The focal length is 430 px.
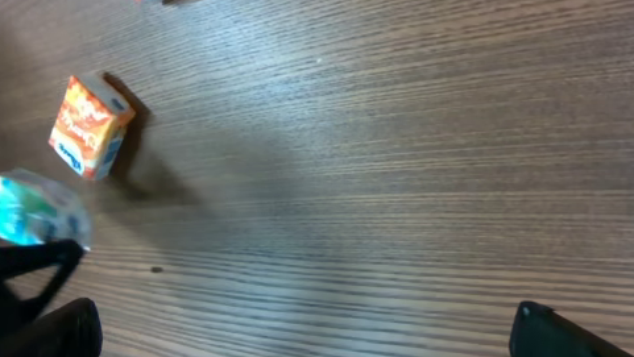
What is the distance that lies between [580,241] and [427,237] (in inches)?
3.07

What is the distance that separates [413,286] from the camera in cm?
27.0

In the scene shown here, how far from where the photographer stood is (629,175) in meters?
0.208

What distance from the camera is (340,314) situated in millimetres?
298

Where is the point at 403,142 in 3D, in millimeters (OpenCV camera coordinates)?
(50, -21, 250)

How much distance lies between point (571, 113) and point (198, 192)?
0.249 meters

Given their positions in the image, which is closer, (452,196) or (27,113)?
(452,196)

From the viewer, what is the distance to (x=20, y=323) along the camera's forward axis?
226 millimetres

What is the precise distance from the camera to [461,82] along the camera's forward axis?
22.8cm

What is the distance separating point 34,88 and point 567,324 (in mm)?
441

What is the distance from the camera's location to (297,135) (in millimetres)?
278

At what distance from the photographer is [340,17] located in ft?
0.810

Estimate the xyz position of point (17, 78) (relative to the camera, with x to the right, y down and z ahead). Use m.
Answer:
(-0.280, -0.094, 0.386)

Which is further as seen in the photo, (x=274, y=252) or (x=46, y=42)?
(x=46, y=42)

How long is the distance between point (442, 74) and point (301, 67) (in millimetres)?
86

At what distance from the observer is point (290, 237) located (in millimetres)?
300

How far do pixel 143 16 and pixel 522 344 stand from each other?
316mm

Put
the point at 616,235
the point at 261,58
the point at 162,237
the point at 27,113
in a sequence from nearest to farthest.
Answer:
1. the point at 616,235
2. the point at 261,58
3. the point at 162,237
4. the point at 27,113

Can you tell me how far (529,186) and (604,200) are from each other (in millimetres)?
34

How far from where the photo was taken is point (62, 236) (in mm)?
312

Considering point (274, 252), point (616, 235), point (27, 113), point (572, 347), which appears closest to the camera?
point (572, 347)

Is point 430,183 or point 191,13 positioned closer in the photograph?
point 430,183

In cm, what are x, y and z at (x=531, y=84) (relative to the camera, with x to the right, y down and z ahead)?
(10.8, -4.7, 21.5)
